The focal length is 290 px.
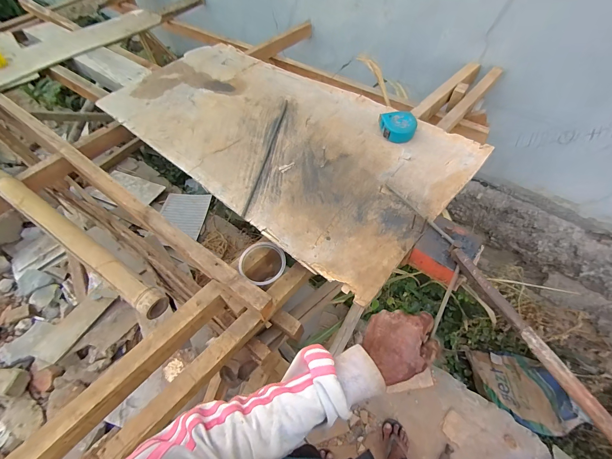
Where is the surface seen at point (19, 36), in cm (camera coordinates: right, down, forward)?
(-146.9, -98.9, 149.0)

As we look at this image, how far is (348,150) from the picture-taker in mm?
706

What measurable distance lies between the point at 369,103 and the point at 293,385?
740 millimetres

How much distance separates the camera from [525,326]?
1.344ft

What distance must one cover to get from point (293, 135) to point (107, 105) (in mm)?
628

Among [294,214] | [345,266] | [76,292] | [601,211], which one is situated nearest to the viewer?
[345,266]

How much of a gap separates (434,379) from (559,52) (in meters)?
1.307

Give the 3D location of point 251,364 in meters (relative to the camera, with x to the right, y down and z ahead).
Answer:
(-0.110, 0.275, 0.593)

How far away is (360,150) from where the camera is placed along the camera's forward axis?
704 mm

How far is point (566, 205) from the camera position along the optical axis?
1.243 meters

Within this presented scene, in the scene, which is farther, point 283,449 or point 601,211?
point 601,211

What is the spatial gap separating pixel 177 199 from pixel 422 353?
199.8 centimetres

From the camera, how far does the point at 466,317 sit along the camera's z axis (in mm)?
1700

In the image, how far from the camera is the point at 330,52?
1.456 metres

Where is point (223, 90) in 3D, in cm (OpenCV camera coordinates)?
(-26.1, -43.7, 91.6)

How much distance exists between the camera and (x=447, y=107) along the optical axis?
3.338ft

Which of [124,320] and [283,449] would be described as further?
[124,320]

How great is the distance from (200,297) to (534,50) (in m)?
1.288

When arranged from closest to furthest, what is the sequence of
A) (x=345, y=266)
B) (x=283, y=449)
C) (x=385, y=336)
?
1. (x=283, y=449)
2. (x=385, y=336)
3. (x=345, y=266)

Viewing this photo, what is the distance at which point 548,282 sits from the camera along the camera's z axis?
1.428 meters

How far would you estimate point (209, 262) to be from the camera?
56.1 centimetres

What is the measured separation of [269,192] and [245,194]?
5.4 centimetres

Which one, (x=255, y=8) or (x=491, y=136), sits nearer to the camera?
(x=491, y=136)
